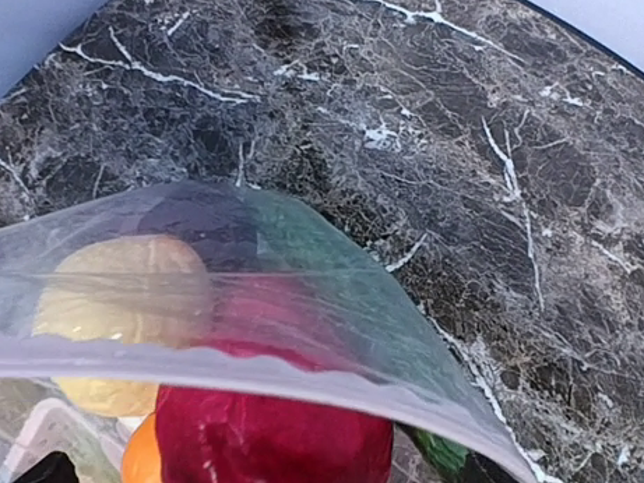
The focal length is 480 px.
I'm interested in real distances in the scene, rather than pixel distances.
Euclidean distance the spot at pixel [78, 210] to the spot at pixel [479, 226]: 343 mm
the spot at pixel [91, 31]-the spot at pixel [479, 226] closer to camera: the spot at pixel [479, 226]
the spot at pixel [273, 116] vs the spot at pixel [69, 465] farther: the spot at pixel [273, 116]
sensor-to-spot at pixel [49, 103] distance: 452 mm
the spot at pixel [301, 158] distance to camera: 394 mm
